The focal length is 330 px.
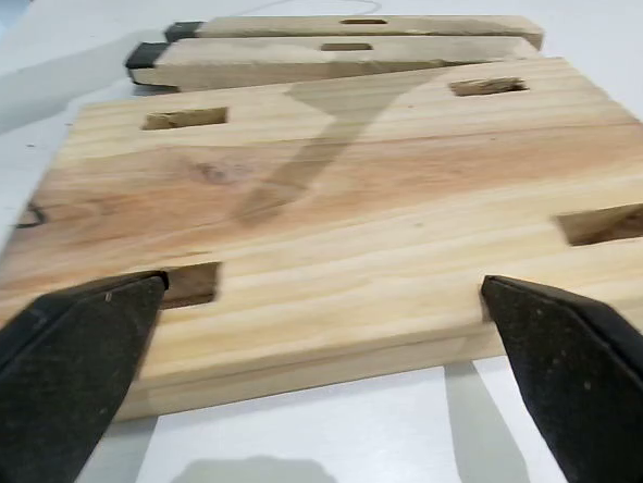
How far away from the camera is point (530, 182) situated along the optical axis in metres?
0.124

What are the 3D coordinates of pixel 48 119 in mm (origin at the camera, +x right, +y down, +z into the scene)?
(-182, -82, 228)

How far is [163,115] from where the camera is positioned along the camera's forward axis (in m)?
0.171

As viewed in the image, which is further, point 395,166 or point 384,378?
point 395,166

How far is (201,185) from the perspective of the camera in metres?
0.122

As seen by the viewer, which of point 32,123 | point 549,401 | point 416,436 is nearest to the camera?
point 549,401

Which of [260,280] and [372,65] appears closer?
[260,280]

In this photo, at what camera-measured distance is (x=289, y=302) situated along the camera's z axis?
3.85 inches

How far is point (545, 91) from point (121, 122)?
206mm

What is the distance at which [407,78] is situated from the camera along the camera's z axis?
0.584ft

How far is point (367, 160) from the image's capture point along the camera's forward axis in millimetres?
136

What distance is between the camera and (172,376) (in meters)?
0.088

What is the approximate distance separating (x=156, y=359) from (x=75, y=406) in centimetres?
2.7

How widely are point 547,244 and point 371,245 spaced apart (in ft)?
0.187

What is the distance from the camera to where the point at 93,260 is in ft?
0.335

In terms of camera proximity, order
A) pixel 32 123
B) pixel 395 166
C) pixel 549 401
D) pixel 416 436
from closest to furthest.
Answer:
pixel 549 401, pixel 416 436, pixel 395 166, pixel 32 123

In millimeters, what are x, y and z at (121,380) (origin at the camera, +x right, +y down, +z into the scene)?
(-46, 32, 76)

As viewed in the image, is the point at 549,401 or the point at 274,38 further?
the point at 274,38

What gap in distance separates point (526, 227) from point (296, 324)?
84mm

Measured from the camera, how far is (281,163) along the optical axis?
0.139 meters

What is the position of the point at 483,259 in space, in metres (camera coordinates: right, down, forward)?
(0.052, 0.006, 0.104)

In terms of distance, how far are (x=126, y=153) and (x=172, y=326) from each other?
0.083 m

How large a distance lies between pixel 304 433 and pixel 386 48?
213 millimetres
